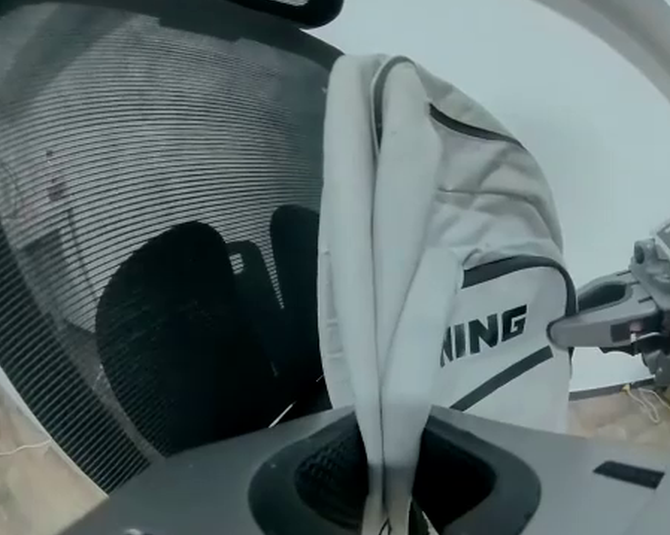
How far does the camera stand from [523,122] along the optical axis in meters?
0.34

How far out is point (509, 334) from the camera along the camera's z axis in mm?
147

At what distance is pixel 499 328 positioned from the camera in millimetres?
147

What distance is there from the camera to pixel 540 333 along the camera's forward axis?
0.495ft

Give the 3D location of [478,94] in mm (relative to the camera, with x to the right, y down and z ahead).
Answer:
(271, -371, 351)

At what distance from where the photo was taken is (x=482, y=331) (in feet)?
0.48

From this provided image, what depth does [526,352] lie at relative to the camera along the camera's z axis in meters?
0.15

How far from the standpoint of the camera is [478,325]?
0.483 feet

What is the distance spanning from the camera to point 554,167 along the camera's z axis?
35.2 cm

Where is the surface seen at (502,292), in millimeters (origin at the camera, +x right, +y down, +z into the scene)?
(134, 18, 150)

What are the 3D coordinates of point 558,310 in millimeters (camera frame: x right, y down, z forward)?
(220, 38, 154)

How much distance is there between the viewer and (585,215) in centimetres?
35.7

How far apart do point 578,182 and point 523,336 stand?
1.745 feet
